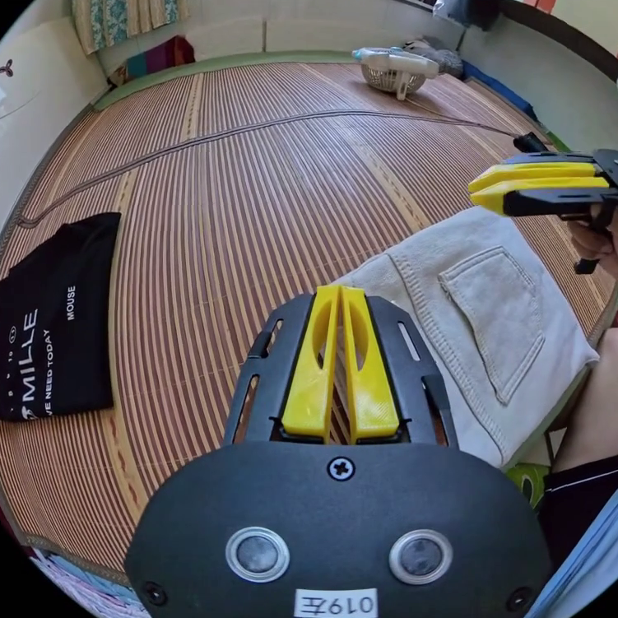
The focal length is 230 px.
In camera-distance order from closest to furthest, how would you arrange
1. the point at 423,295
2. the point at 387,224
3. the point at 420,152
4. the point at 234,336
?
1. the point at 423,295
2. the point at 234,336
3. the point at 387,224
4. the point at 420,152

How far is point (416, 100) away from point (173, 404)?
1.304 meters

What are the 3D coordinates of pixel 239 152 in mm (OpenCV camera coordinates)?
(-174, -360, 456)

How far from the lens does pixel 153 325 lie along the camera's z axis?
1.004 ft

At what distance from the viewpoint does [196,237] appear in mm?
361

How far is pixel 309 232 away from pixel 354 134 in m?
0.372

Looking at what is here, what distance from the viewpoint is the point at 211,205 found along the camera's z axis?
390 mm

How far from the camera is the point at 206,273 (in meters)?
0.337

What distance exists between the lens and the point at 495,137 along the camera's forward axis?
60.3 cm

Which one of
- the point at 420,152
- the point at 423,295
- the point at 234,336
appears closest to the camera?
the point at 423,295

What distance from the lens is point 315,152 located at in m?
0.449

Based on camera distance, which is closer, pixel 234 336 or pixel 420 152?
pixel 234 336

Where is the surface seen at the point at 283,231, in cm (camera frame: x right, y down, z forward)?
(-4.3, -12.5, 36.4)

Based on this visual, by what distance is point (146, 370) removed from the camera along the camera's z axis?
283 mm

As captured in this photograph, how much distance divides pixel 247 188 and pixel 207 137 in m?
0.294

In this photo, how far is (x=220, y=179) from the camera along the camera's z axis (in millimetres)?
418

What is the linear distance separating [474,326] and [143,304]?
0.479 m

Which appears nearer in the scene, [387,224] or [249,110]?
[387,224]

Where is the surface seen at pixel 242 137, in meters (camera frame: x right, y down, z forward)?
(-0.185, -0.436, 0.485)

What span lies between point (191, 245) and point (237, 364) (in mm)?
213

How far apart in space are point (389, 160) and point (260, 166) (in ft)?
0.976

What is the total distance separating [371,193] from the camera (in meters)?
0.400

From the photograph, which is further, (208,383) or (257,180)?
(257,180)
